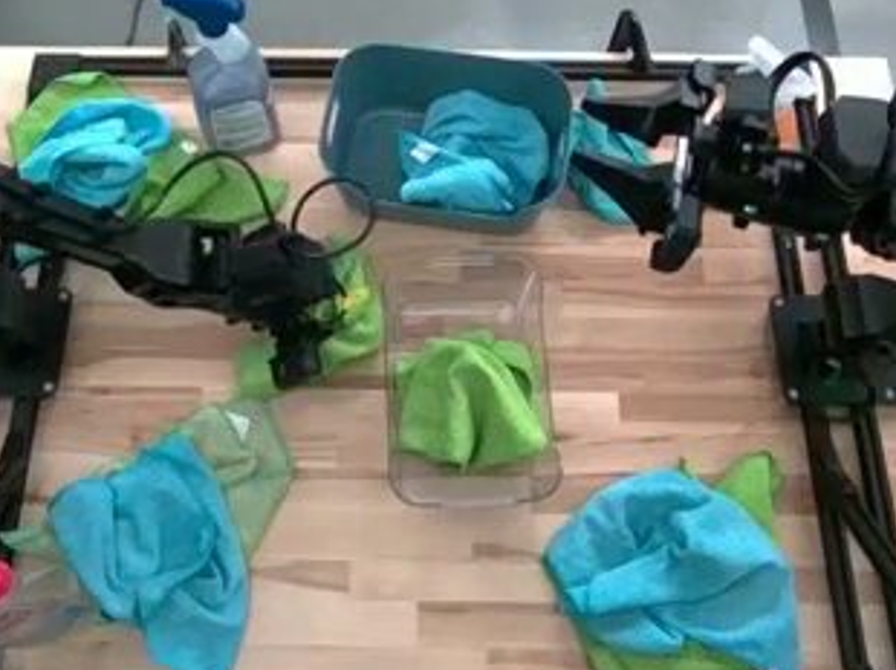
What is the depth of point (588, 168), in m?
0.68
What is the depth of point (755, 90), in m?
0.63
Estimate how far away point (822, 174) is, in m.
0.63
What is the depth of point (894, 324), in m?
0.88
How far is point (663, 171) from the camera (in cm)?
65.4
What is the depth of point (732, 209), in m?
0.69
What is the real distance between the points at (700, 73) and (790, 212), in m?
0.13
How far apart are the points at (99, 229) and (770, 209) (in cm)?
53.4
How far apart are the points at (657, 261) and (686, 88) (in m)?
0.15
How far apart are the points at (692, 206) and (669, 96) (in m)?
0.11
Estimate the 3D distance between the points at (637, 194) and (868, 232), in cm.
17.6
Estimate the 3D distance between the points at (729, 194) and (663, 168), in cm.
6.1
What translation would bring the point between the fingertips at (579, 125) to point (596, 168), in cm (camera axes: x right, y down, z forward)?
0.8, 3.4, -2.3
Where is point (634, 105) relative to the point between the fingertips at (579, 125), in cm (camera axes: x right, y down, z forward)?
4.4, -1.6, 0.9
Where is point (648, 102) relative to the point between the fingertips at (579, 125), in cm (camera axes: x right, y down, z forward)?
5.5, -1.9, 0.8
